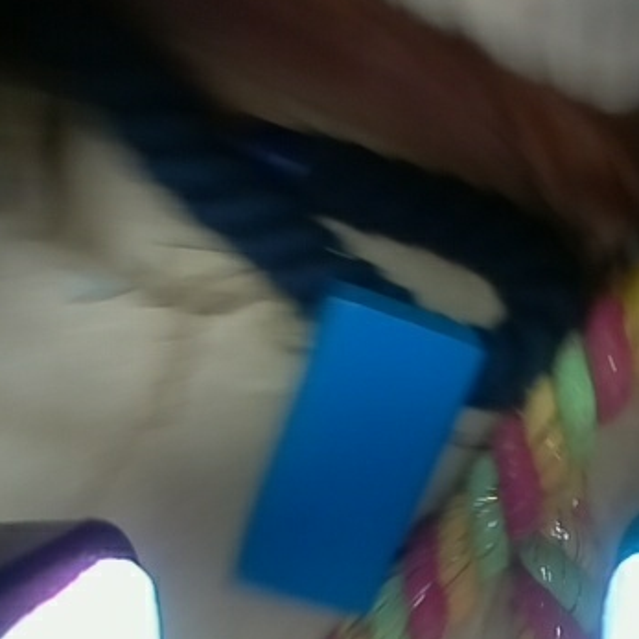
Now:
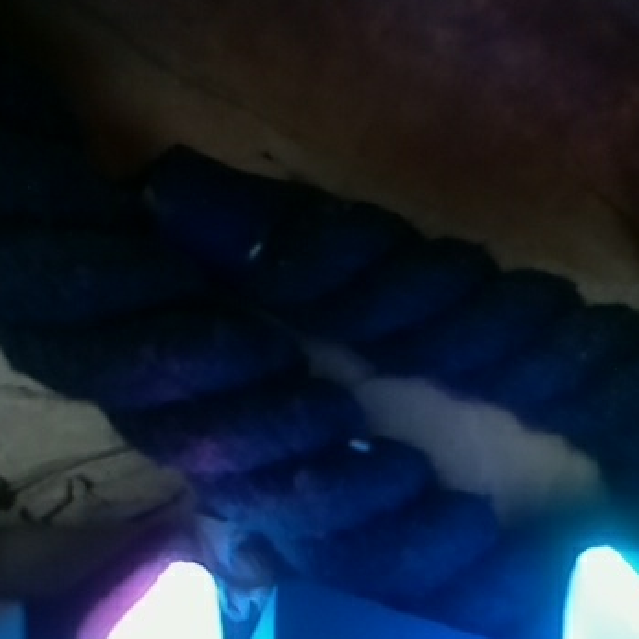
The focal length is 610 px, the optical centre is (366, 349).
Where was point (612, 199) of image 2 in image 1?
[489, 127]
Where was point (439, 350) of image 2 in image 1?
[382, 210]
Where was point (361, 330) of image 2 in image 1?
[341, 200]
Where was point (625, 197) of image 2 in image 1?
[496, 126]
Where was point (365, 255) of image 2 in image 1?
[341, 160]
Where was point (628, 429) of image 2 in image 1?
[490, 253]
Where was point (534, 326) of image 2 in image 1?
[434, 196]
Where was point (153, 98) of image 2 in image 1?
[229, 83]
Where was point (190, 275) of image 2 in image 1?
[255, 170]
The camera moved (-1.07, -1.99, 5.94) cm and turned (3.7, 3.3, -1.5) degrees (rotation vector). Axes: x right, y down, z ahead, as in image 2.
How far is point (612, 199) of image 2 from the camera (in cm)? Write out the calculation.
Same point in image 1: (489, 127)
Lens distortion: small
Without the rotation = (489, 127) rotated by (-3.7, -3.3, 1.5) degrees = (456, 175)
Parallax in x = 456 - 612 = -156 px
Pixels from centre = 456 - 366 = 90 px
Depth = (focal length * move right - pixels from centre * move ahead) / parallax = (610 * (-1.07) - 90 * 5.94) / (-156) = (-652.7 - 534.6) / (-156) = -1187.3 / (-156) = 7.6 cm
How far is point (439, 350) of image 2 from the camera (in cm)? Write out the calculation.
Same point in image 1: (382, 210)
Lens distortion: small
Without the rotation = (382, 210) rotated by (-3.7, -3.3, 1.5) degrees = (350, 251)
Parallax in y = 251 - 350 = -99 px
Pixels from centre = 251 - 349 = -98 px
Depth = (focal length * move down - pixels from centre * move ahead) / parallax = (610 * (-1.99) - (-98) * 5.94) / (-99) = (-1213.9 - (-582.12)) / (-99) = -631.78 / (-99) = 6.4 cm
